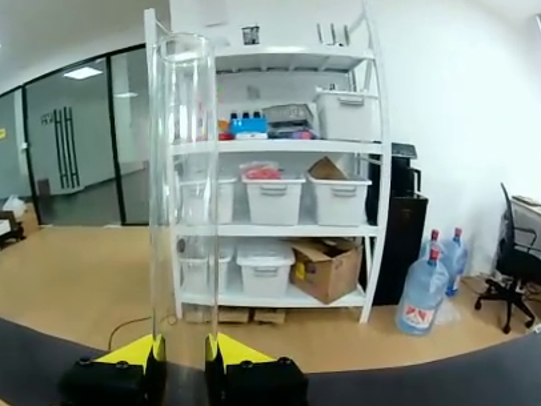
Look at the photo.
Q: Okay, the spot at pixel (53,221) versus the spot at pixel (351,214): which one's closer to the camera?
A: the spot at pixel (351,214)
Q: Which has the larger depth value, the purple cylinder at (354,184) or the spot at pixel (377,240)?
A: can't see any purple cylinder
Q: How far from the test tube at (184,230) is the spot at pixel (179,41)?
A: approximately 0.07 m
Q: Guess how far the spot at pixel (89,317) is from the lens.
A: approximately 1.40 m
